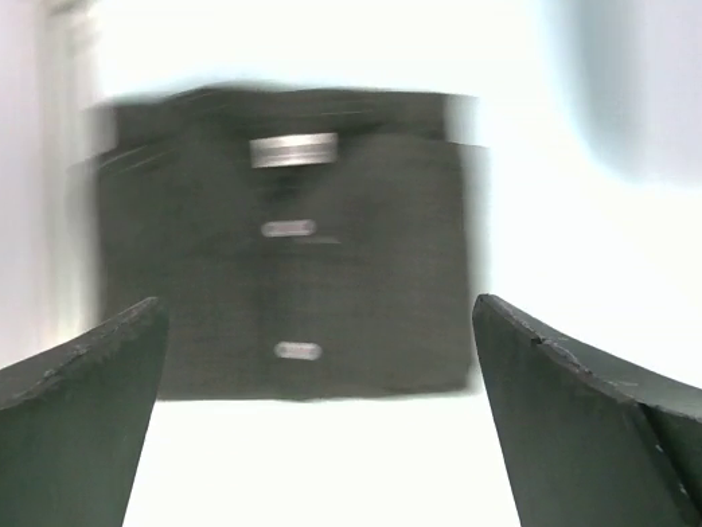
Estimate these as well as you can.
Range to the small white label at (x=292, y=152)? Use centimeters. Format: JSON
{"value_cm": 36.3}
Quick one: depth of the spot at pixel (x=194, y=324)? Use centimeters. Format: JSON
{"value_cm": 36.6}
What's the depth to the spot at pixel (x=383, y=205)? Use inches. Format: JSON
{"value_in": 14.6}
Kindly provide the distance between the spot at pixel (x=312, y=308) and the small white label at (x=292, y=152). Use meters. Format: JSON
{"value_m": 0.110}
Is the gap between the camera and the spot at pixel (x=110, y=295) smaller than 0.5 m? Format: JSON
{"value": true}
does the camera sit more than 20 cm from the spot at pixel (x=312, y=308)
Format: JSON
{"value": true}
